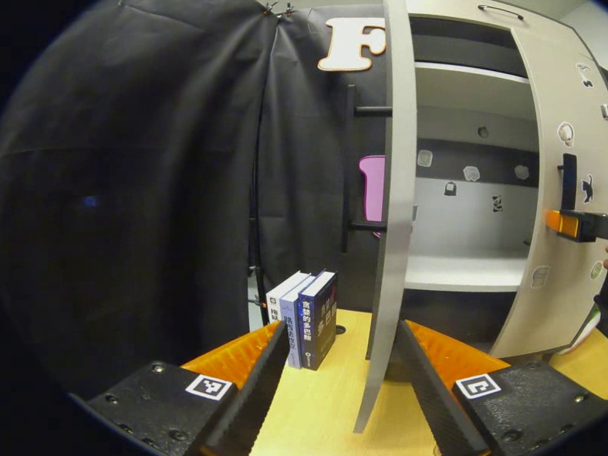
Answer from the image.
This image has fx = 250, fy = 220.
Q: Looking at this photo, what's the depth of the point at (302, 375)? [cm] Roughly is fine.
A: 51 centimetres
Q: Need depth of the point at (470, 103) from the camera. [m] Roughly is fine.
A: 0.44 metres
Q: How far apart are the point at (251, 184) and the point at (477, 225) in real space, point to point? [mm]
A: 672 millimetres
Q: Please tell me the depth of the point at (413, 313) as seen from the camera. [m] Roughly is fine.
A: 0.57 metres
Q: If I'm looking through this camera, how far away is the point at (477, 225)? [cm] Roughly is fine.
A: 54 centimetres
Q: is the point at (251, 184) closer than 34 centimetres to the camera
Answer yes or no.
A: No
